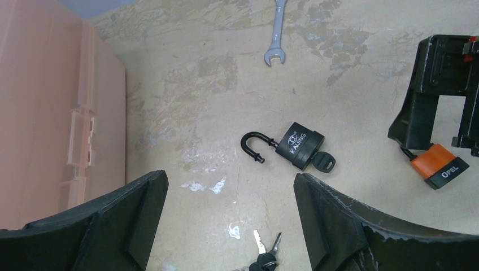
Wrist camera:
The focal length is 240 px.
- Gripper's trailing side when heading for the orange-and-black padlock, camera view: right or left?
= left
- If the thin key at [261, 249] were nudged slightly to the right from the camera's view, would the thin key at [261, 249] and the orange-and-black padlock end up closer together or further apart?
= closer together
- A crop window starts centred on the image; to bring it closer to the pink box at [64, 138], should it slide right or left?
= left
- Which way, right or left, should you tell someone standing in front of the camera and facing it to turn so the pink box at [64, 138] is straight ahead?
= right
